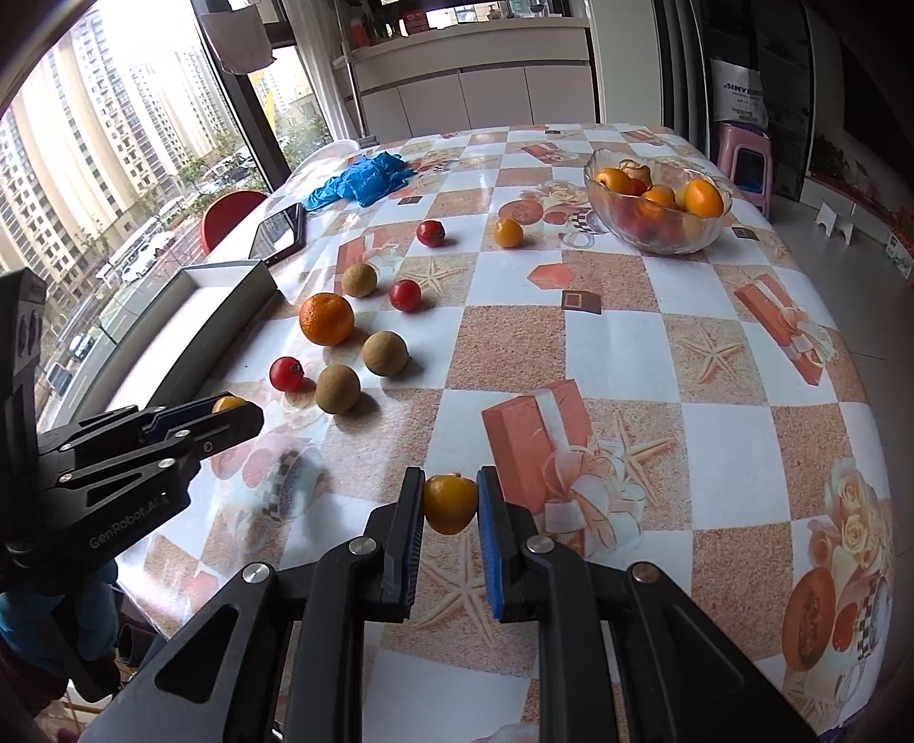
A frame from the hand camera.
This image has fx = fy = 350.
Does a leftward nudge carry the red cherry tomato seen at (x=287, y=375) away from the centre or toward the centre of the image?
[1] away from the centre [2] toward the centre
1

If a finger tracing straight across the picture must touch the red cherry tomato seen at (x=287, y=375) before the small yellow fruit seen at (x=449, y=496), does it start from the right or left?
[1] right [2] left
2

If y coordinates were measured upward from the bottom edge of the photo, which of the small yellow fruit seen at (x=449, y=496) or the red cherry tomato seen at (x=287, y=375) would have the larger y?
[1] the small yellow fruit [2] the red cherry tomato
2

